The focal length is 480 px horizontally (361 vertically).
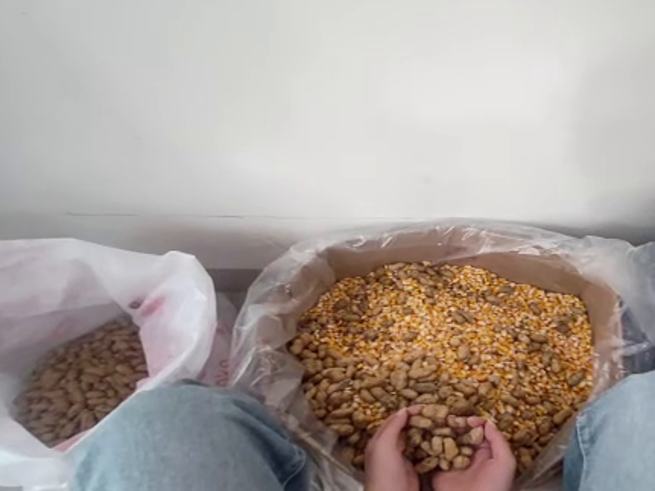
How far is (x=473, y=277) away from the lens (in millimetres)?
748

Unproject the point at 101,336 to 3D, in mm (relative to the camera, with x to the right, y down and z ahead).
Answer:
(-366, 208, 932)

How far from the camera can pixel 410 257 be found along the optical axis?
0.747 metres

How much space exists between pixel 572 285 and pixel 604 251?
149mm

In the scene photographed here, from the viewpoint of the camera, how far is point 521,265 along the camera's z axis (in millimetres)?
693

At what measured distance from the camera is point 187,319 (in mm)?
649

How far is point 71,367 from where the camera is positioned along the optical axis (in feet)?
2.906

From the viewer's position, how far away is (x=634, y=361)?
0.500m

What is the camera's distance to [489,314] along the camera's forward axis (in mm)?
694

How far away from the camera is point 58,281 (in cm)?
75.2

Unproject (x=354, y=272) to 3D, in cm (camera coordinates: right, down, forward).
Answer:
(4.7, 5.8, 77.7)

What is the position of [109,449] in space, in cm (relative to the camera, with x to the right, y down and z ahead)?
(-14.0, 18.4, 36.5)

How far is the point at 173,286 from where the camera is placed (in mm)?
728

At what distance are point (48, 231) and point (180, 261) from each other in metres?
0.239
